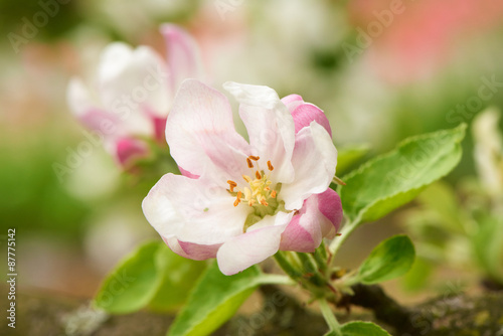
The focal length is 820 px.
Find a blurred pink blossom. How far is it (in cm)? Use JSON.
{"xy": [135, 94], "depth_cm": 21.6}
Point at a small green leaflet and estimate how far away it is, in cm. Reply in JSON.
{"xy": [400, 174], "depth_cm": 17.1}
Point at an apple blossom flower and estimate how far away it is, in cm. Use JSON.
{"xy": [244, 176], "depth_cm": 15.9}
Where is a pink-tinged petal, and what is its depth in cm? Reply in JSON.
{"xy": [205, 134], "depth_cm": 15.4}
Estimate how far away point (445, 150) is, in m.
0.167
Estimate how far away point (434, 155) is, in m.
0.169
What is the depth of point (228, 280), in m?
0.177
